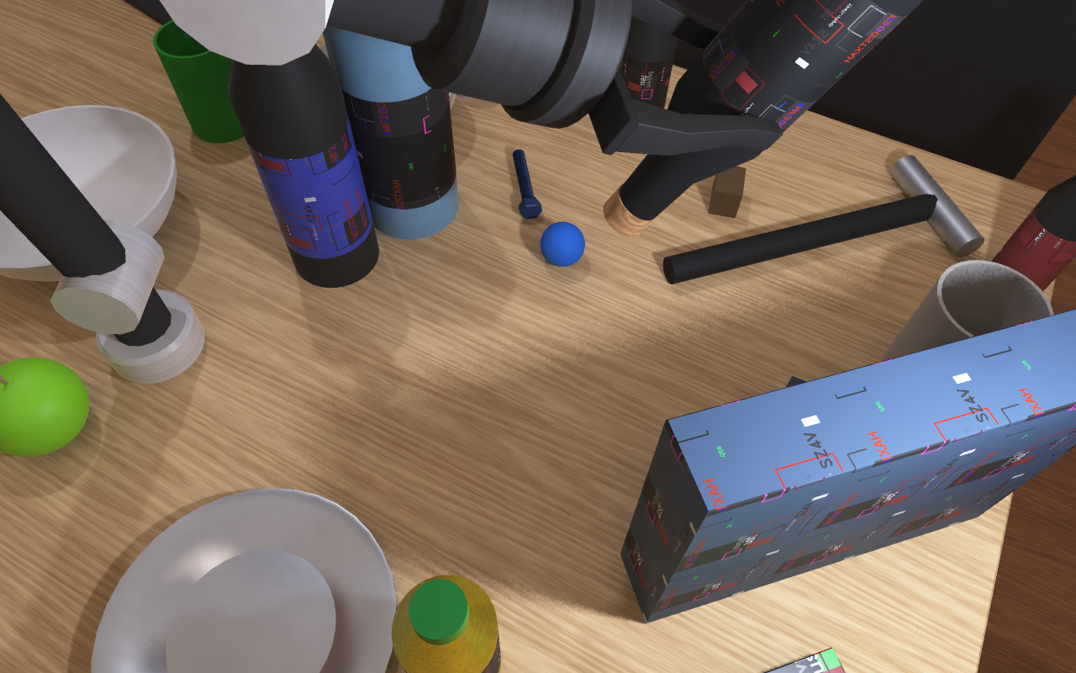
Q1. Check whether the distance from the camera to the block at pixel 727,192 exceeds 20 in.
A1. Yep

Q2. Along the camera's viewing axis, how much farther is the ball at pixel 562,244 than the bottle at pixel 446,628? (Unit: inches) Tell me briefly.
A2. Around 10.7 in, I think.

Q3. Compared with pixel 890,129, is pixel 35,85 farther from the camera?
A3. Nope

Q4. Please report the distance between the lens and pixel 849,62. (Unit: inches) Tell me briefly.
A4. Close to 14.0 in.

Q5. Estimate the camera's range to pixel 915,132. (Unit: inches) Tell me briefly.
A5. 42.6 in, roughly.

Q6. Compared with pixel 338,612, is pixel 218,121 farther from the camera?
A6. Yep

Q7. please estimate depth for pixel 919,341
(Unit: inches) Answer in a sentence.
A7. The depth is 22.5 in.

